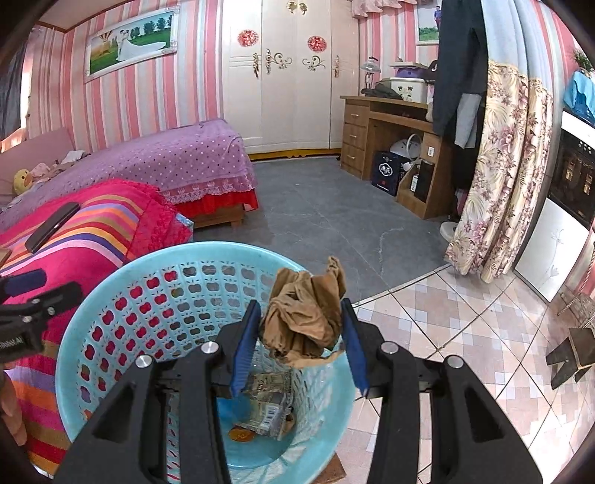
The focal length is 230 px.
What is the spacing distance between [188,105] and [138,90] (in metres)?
0.74

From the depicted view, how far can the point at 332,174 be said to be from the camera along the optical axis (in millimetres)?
1993

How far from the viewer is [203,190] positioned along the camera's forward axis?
0.98 metres

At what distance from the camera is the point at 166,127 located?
2218mm

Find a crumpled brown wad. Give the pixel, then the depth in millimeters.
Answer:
(303, 315), 101 millimeters

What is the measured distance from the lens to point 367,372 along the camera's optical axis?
67 mm

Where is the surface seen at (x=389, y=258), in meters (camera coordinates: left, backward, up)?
(-0.425, -1.011, -0.063)

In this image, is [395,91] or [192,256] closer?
[192,256]

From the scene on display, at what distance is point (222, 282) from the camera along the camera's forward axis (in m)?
0.25

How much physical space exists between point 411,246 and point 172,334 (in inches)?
44.67

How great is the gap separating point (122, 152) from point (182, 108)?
158.9 centimetres

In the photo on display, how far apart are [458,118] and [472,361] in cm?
106.1

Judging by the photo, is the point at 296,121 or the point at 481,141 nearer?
the point at 481,141

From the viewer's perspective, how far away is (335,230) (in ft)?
3.94

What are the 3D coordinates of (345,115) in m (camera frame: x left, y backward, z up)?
(-0.439, -1.850, 1.187)

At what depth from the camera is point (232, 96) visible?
1.86 m

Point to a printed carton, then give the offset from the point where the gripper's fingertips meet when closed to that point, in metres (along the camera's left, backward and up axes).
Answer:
(266,406), offset (0.042, -0.106, -0.167)

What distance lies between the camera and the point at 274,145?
2.30 m

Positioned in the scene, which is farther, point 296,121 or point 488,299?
point 296,121
